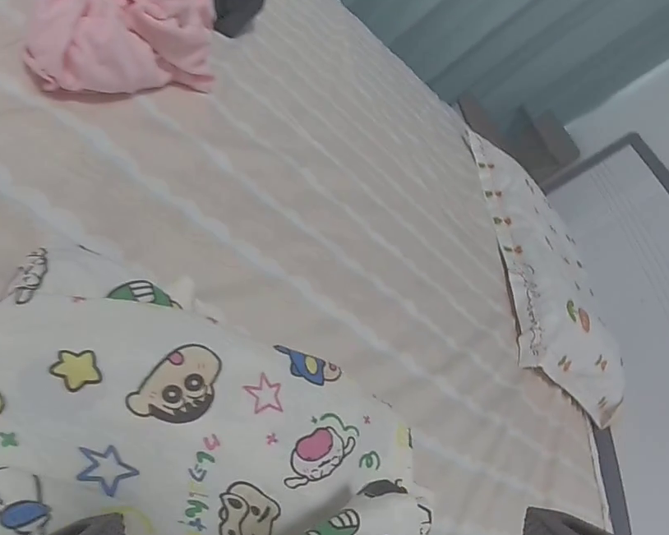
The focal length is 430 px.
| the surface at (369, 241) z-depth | 0.496 metres |
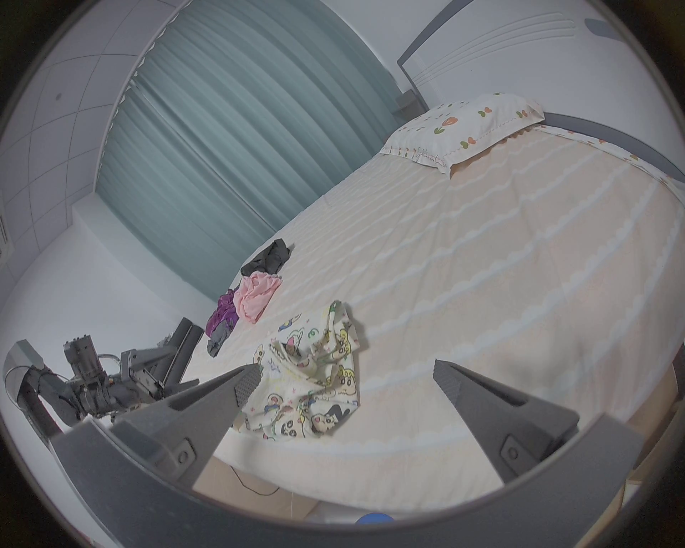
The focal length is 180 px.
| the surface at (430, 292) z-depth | 0.243 metres |
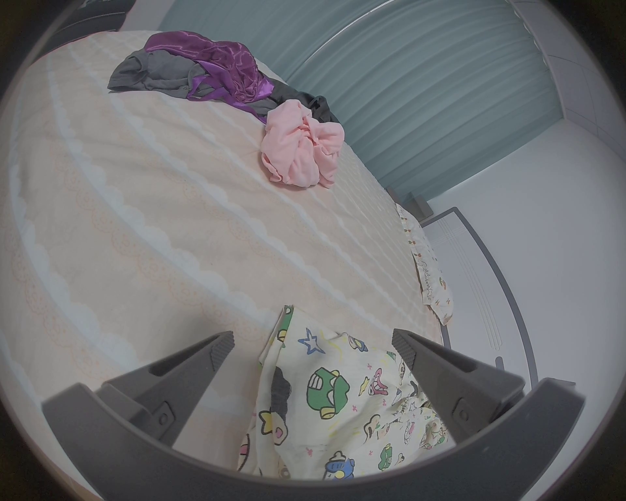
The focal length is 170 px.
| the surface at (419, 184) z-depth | 1.396 metres |
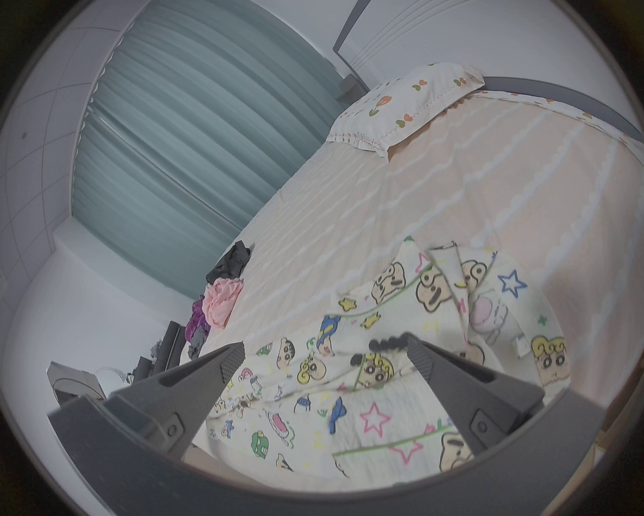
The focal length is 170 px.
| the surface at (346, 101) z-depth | 1.076 metres |
